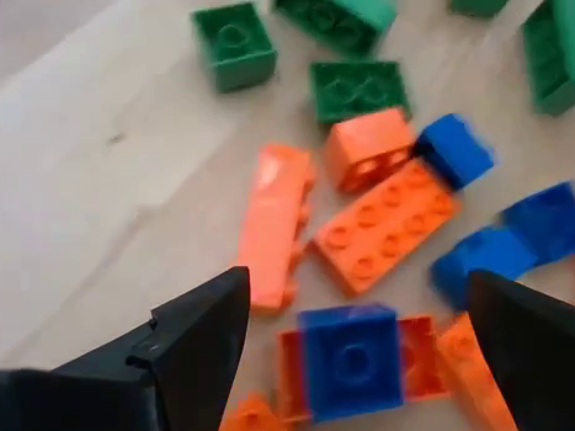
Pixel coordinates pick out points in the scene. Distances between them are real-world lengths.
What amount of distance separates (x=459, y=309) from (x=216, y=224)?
11.7 centimetres

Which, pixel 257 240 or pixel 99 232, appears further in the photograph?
pixel 99 232

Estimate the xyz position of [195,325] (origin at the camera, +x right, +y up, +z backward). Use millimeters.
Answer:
(-16, -20, -73)

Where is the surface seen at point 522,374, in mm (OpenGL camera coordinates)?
(48, -33, -77)

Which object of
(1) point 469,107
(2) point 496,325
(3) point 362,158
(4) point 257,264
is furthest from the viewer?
(1) point 469,107

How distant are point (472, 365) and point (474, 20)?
21.1 centimetres

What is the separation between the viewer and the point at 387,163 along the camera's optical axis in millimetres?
176

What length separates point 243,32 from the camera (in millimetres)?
194

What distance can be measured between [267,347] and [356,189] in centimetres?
8.3

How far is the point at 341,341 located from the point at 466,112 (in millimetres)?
159

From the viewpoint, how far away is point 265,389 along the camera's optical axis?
0.16m

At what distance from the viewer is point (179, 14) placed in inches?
8.62

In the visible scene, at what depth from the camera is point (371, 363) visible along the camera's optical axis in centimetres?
13.3

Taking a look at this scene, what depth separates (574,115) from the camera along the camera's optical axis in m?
0.23

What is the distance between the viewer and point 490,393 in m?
0.16

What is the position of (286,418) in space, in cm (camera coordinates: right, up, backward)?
(0.0, -7.3, -14.2)

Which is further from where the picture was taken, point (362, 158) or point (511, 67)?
point (511, 67)

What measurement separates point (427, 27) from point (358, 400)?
0.710ft

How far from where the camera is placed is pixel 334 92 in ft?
0.63

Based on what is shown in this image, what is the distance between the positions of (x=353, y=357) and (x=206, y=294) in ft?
0.23

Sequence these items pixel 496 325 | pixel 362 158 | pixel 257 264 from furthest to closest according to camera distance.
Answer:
pixel 362 158, pixel 257 264, pixel 496 325

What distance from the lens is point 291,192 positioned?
0.520 ft
